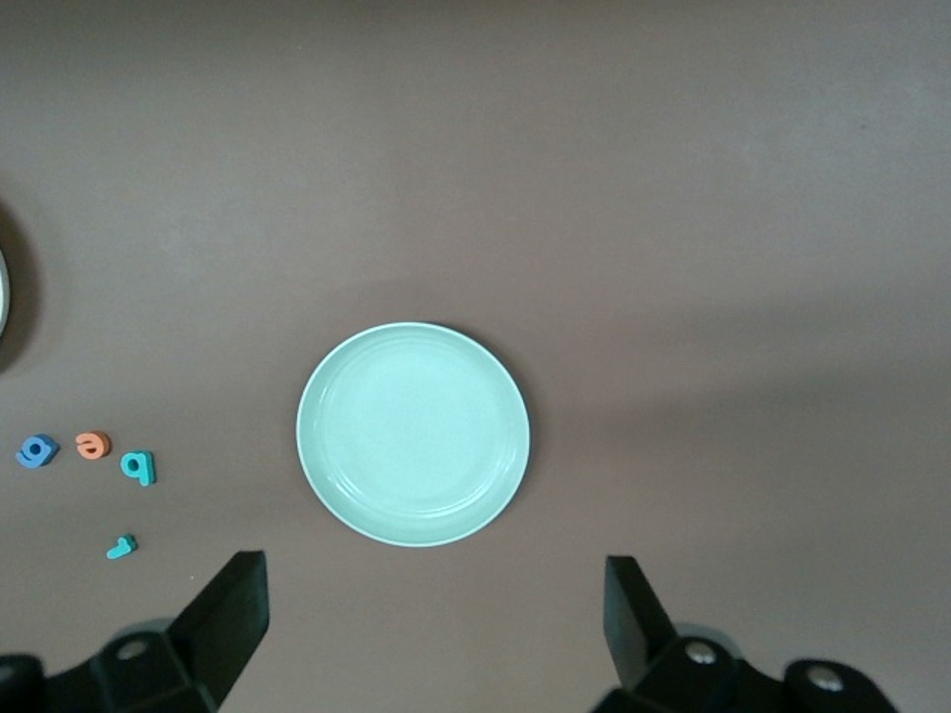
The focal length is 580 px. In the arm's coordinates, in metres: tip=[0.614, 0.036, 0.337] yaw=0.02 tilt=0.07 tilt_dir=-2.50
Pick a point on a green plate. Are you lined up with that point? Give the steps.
Green plate: at (413, 434)
Where the gripper would land: (484, 368)
Gap right in the image ≈ -0.063 m
Gap up in the image ≈ -0.060 m
Image right, in the arm's axes = (cos(yaw), sin(yaw)) = (cos(0.02), sin(0.02)) = (1.000, 0.020)
Image up, in the arm's axes = (-sin(yaw), cos(yaw)) = (-0.020, 1.000)
Move = gap right * image right + gap up * image up = -0.063 * (1.000, 0.020) + (-0.060) * (-0.020, 1.000) = (-0.062, -0.061) m
Target = tip + move = (0.614, 0.036) + (-0.062, -0.061) = (0.552, -0.025) m
Distance to move = sqrt((-0.062)^2 + (-0.061)^2) = 0.087 m
Lined up (within 0.02 m)? 0.087 >= 0.02, so no
